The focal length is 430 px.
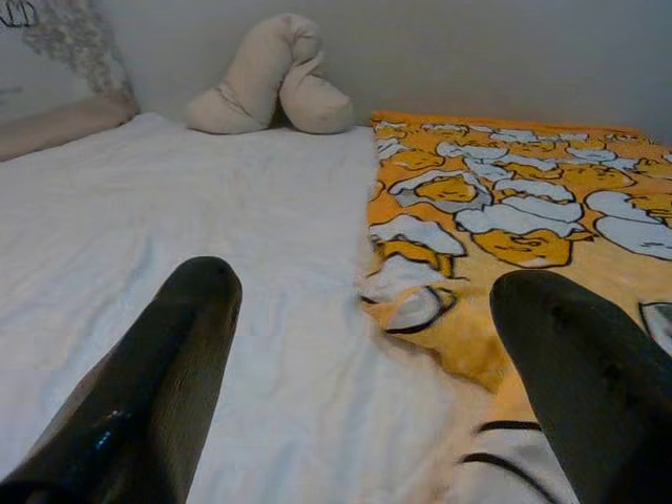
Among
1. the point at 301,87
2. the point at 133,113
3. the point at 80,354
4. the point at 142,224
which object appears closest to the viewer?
the point at 80,354

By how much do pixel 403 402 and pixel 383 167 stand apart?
60.9cm

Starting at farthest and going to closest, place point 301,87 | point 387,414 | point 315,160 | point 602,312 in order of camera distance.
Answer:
point 301,87 → point 315,160 → point 387,414 → point 602,312

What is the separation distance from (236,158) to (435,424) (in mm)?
780

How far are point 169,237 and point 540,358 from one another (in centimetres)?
58.0

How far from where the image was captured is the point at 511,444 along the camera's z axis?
0.259 m

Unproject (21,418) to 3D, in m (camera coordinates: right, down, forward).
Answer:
(-0.234, 0.125, 0.321)

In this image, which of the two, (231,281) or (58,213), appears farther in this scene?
(58,213)

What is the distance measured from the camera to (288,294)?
468 mm

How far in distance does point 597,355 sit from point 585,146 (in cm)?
118.8

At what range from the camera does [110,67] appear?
1.280 metres

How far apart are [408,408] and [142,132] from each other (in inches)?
44.31

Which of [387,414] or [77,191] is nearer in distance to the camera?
[387,414]

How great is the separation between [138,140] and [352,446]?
104.0 centimetres

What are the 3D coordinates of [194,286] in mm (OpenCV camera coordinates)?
(-28, 7, 85)

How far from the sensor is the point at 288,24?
112.1cm

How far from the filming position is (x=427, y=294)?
37.7 cm

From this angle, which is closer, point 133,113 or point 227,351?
point 227,351

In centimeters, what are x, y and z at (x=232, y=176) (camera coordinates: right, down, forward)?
(-20.0, -14.3, 83.5)

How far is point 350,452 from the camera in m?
0.296

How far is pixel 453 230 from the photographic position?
0.585m

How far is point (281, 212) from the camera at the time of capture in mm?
681

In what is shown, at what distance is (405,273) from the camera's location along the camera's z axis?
0.441m
